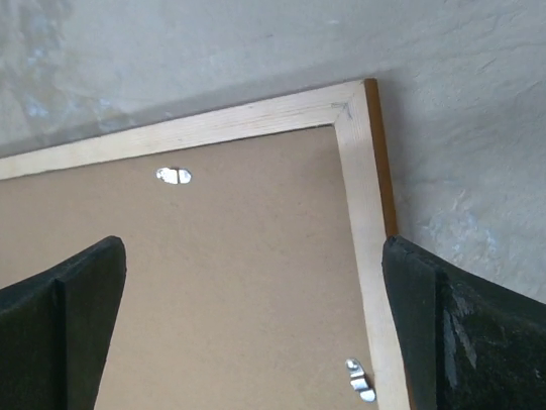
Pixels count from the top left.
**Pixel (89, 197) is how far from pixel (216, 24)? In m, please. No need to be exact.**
Approximately 0.15 m.

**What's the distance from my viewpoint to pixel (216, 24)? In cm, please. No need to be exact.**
Approximately 22 cm.

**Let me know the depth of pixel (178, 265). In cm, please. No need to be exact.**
Approximately 27 cm.

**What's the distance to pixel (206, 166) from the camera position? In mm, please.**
Approximately 241 mm.

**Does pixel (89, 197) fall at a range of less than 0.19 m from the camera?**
No.

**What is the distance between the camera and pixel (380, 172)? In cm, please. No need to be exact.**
Approximately 19 cm.

